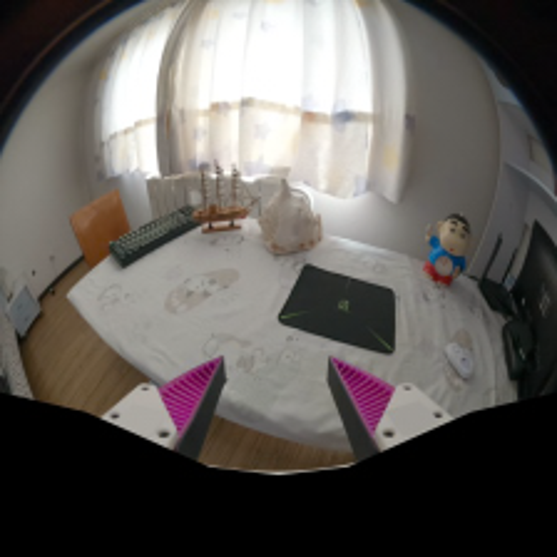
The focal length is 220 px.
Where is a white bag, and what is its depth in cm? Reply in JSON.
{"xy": [289, 220], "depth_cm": 56.8}
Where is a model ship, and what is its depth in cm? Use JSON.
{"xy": [225, 200], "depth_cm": 65.1}
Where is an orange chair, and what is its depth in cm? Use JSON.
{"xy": [100, 230], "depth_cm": 78.5}
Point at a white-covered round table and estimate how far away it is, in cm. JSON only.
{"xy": [225, 312], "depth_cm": 44.0}
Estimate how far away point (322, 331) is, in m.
0.42
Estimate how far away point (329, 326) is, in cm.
42.6
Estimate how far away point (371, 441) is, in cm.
6.0
